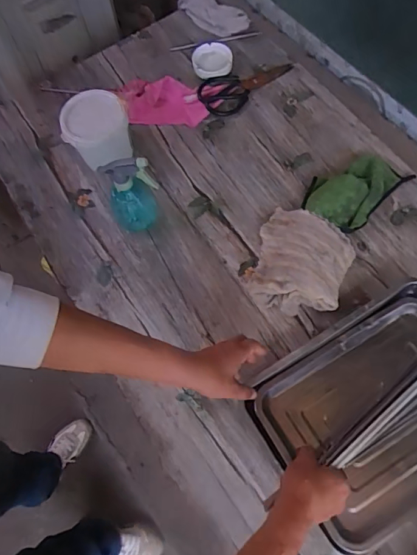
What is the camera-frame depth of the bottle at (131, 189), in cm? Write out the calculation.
Opposite edges: (121, 159), (146, 229)
Actual size across the view ≈ 12.9 cm
Size in the image = √((146 - 121)² + (229 - 159)²) = 74 px
Focal length ≈ 420 px
Distance = focal length × actual size / size in the image = 420 × 12.9 / 74 = 73.2 cm
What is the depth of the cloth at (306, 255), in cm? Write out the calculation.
Opposite edges: (316, 215), (284, 314)
Actual size across the view ≈ 18.1 cm
Size in the image = √((316 - 284)² + (314 - 215)²) = 104 px
Distance = focal length × actual size / size in the image = 420 × 18.1 / 104 = 73.1 cm
